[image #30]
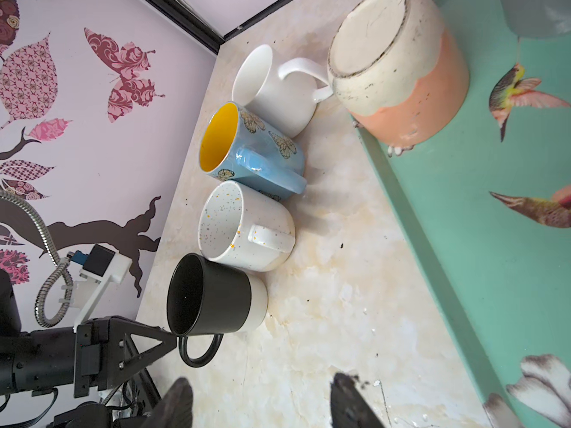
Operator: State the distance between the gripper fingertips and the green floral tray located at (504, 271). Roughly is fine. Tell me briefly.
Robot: 20 centimetres from the fingertips.
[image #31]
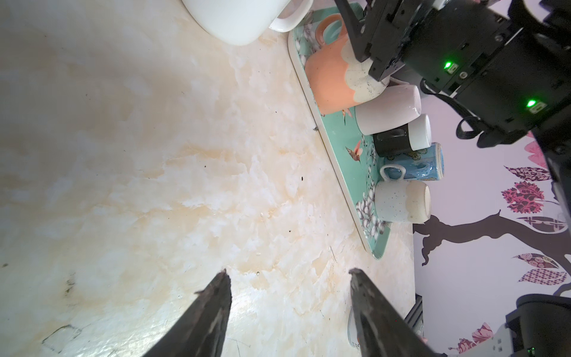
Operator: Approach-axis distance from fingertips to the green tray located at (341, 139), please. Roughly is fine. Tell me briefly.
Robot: Around 28 centimetres forward.
